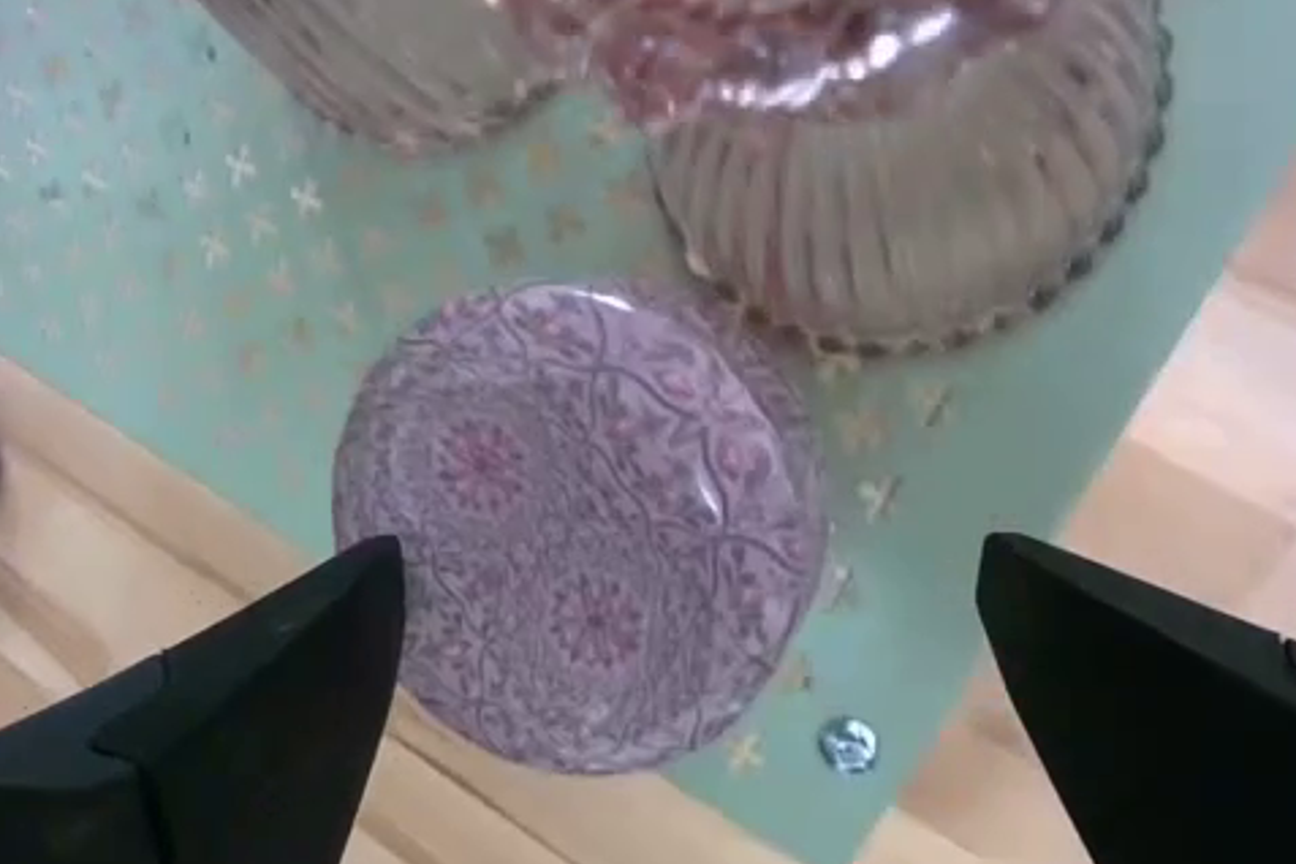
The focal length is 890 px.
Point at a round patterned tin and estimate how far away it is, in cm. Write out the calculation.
Position in the image: (577, 455)
Edges: (574, 285), (588, 774)
Size in the image = sqrt((588 - 574)^2 + (774 - 285)^2) = 489 px
Actual size ≈ 5.8 cm
Distance from the camera = focal length * actual size / size in the image = 890 * 5.8 / 489 = 10.6 cm
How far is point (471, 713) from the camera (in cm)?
11.0
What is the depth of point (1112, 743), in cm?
8.3
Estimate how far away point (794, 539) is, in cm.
9.6
